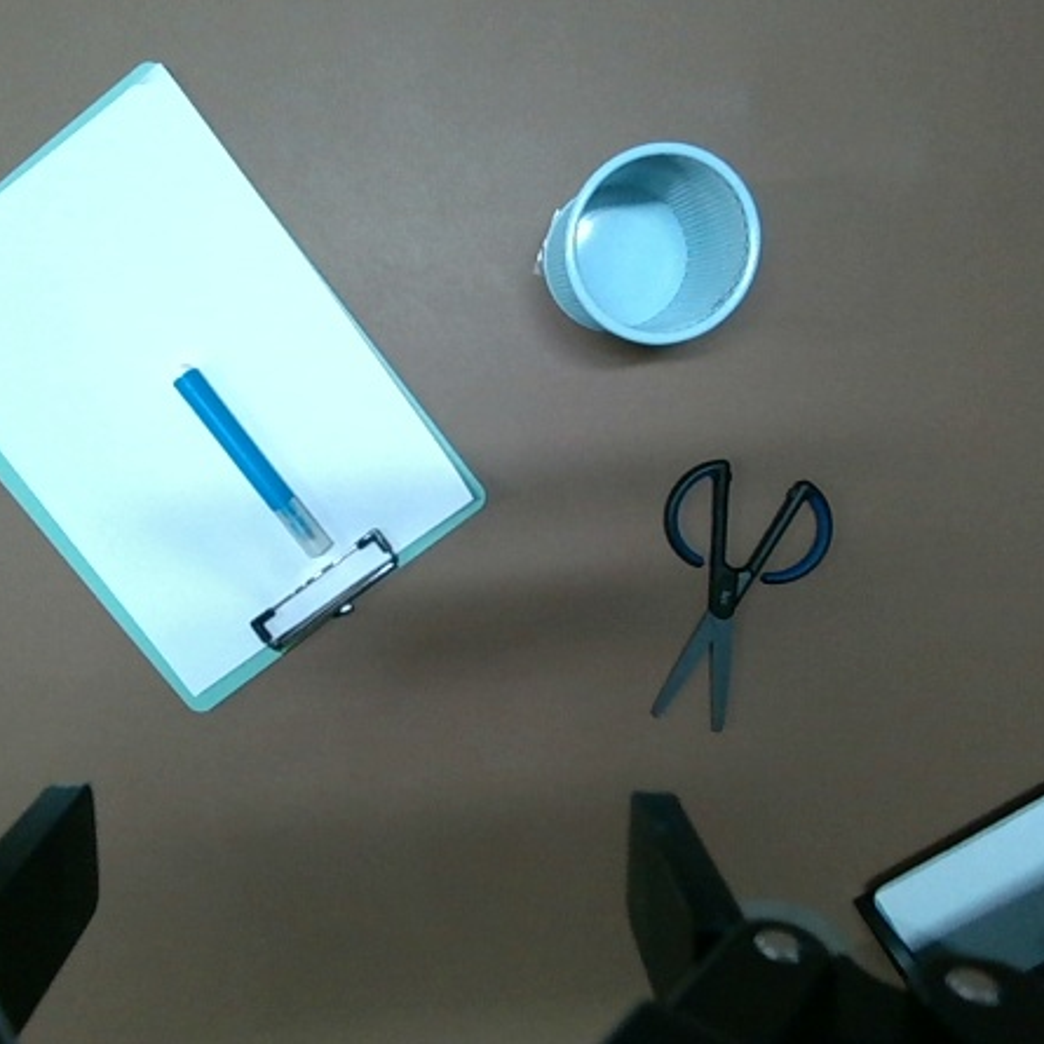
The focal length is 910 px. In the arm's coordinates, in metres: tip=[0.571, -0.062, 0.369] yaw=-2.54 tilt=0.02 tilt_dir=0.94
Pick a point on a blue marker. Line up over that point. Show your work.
Blue marker: pixel (193, 385)
Spot straight below the gripper: (415, 511)
Error right in the picture ≈ -0.122 m
Error up in the picture ≈ 0.074 m
Picture right, in the arm's axes = (cos(yaw), sin(yaw)) = (cos(-2.54), sin(-2.54)) = (-0.824, -0.566)
Picture up, in the arm's axes = (-sin(yaw), cos(yaw)) = (0.566, -0.824)
Move = error right × picture right + error up × picture up = -0.122 × (-0.824, -0.566) + 0.074 × (0.566, -0.824) = (0.142, 0.008) m
New position = tip + move = (0.571, -0.062) + (0.142, 0.008) = (0.713, -0.054) m
Distance to move = √(0.142² + 0.008²) = 0.142 m
Lined up before moving (within 0.02 m)? 0.142 ≥ 0.02, so no
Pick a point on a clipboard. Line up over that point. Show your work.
Clipboard: pixel (125, 259)
Spot straight below the gripper: (415, 511)
Error right in the picture ≈ -0.161 m
Error up in the picture ≈ 0.146 m
Picture right, in the arm's axes = (cos(yaw), sin(yaw)) = (cos(-2.54), sin(-2.54)) = (-0.824, -0.566)
Picture up, in the arm's axes = (-sin(yaw), cos(yaw)) = (0.566, -0.824)
Move = error right × picture right + error up × picture up = -0.161 × (-0.824, -0.566) + 0.146 × (0.566, -0.824) = (0.215, -0.029) m
New position = tip + move = (0.571, -0.062) + (0.215, -0.029) = (0.786, -0.091) m
Distance to move = √(0.215² + (-0.029)²) = 0.217 m
Lined up before moving (within 0.02 m)? 0.217 ≥ 0.02, so no
